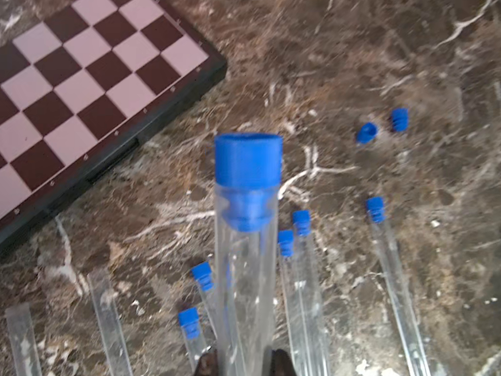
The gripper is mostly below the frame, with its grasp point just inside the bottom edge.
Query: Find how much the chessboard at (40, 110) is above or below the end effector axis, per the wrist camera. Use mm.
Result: up 11
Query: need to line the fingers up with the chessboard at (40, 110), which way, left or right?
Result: left
